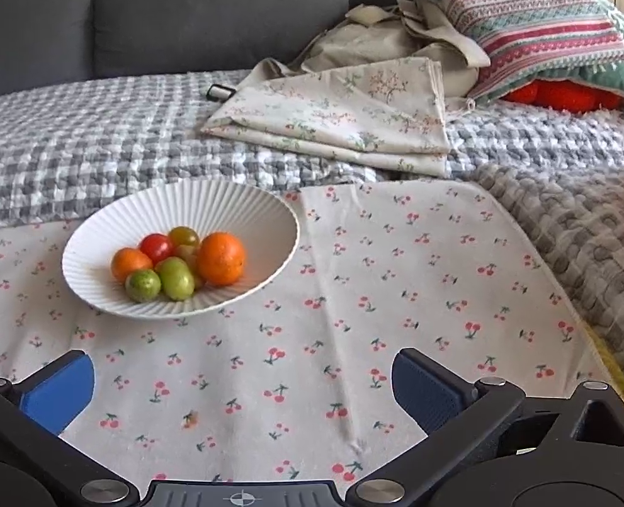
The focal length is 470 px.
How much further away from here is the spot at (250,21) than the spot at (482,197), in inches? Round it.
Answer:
15 inches
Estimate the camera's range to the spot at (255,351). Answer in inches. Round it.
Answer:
14 inches
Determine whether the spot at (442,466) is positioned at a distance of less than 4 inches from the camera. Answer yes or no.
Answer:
yes
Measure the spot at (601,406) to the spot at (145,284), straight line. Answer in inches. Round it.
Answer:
13 inches
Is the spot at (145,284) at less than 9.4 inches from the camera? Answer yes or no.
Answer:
no
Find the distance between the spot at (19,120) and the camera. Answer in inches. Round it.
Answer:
27 inches
